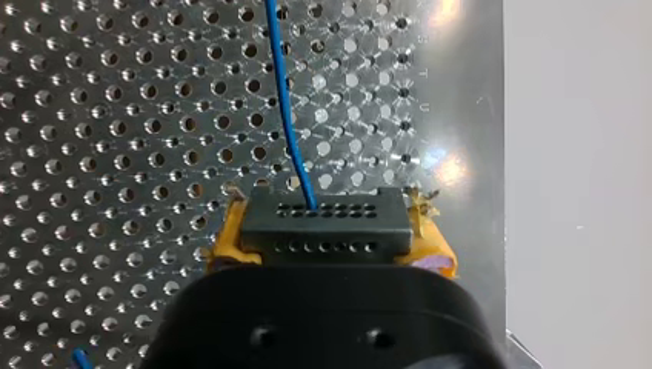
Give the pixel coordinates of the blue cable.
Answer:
(288, 116)

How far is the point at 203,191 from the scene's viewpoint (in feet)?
0.97

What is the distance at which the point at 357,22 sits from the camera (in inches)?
11.13

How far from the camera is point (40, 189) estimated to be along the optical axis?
28.4 cm

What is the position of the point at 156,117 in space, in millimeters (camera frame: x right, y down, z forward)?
(-106, -49, 288)

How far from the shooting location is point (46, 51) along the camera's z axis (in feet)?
0.91

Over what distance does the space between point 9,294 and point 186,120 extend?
0.505ft

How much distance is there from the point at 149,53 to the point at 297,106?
0.10 m

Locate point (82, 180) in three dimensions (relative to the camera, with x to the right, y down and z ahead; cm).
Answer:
(-15.1, -1.0, 28.6)

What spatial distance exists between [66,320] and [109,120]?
0.424 ft

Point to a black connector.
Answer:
(323,223)

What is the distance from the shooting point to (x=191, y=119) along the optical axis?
28.9cm

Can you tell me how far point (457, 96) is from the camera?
0.30 m

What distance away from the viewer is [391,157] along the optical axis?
29.9 centimetres

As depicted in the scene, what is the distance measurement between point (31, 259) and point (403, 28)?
0.886 feet

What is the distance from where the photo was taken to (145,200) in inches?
11.50
